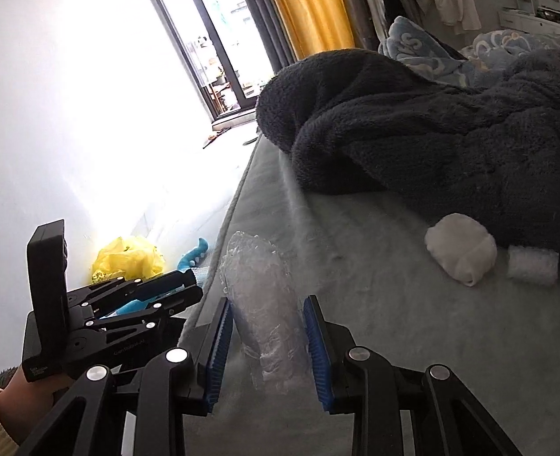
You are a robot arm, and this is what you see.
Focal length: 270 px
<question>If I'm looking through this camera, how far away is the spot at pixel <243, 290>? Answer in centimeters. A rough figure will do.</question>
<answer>10 centimeters</answer>
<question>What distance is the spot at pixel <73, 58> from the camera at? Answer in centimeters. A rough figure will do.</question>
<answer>89 centimeters</answer>
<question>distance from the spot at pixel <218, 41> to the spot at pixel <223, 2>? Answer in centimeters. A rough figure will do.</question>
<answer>37 centimeters</answer>
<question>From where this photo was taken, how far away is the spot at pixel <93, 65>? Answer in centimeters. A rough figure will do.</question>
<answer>103 centimeters</answer>
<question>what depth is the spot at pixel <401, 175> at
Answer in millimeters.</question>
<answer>267 millimeters</answer>
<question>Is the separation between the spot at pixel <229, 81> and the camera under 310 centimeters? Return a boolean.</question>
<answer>true</answer>
